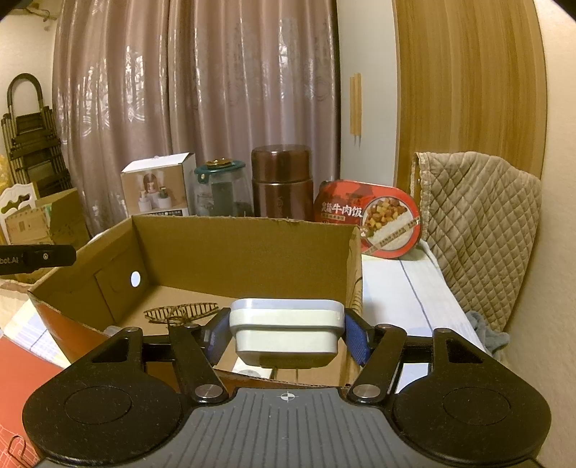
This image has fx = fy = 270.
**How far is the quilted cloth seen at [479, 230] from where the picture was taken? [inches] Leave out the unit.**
20

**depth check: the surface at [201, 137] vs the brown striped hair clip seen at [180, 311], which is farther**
surface at [201, 137]

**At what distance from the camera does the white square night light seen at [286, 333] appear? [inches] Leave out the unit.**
5

